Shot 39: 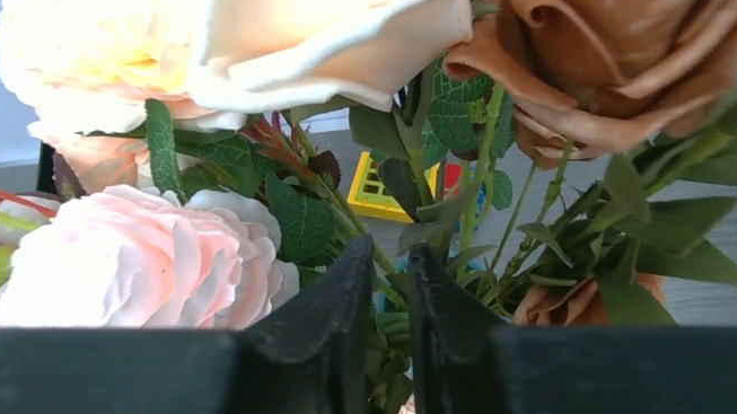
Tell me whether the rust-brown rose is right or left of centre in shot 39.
right
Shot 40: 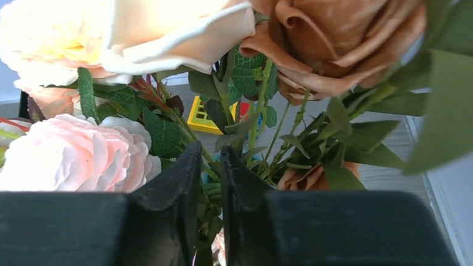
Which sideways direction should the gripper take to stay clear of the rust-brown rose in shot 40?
left
